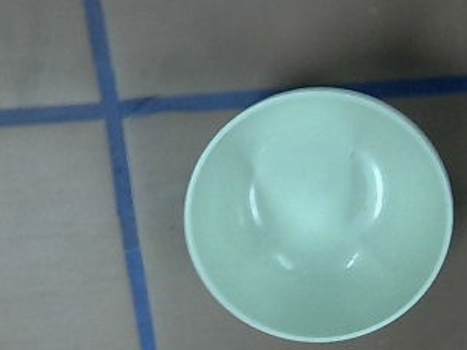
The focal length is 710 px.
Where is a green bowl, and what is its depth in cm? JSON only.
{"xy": [317, 206], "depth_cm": 40.9}
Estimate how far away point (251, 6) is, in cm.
37.8
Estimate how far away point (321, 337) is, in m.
0.38
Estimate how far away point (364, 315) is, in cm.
38.3
